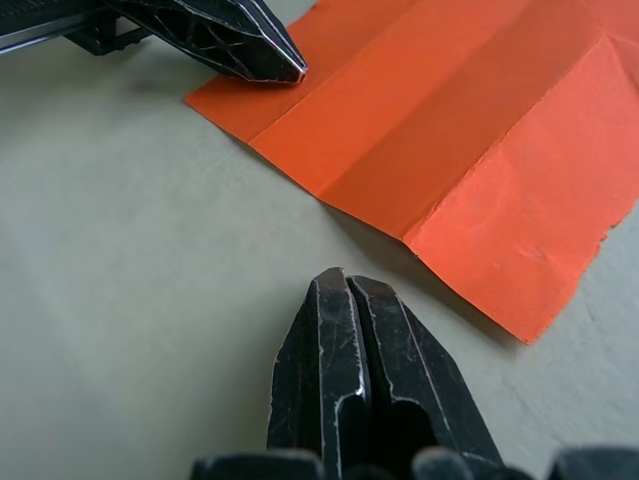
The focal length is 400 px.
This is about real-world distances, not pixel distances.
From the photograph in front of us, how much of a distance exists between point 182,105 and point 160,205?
1.93 inches

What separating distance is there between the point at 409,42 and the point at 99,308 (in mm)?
145

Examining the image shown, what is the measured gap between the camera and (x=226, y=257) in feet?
0.409

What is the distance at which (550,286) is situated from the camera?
0.327ft

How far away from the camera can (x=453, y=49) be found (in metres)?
0.150

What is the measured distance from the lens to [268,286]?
118 mm

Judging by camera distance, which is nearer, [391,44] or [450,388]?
[450,388]

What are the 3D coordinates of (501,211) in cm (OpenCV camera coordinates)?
(4.9, -0.8, 10.8)

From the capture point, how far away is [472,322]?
0.323ft

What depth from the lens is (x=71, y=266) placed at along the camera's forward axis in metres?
0.126

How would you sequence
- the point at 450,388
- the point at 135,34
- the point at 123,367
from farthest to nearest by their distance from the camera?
the point at 135,34
the point at 123,367
the point at 450,388

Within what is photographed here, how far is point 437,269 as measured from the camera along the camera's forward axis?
10.1 centimetres

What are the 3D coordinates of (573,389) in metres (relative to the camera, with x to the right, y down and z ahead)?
(0.058, 0.034, 0.091)

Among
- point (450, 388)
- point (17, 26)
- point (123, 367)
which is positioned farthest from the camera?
point (17, 26)

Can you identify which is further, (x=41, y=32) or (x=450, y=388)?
(x=41, y=32)

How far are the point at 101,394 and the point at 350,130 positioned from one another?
10.9cm

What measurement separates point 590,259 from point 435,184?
0.045 m

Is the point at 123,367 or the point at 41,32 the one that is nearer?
the point at 123,367

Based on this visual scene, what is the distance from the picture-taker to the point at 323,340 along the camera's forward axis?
0.066 m

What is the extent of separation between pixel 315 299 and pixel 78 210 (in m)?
0.107

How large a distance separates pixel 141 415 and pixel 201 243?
0.052m

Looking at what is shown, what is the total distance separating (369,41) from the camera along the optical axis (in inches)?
6.18

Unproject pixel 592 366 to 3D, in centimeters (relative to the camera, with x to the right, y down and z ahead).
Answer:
(6.4, 3.0, 9.3)
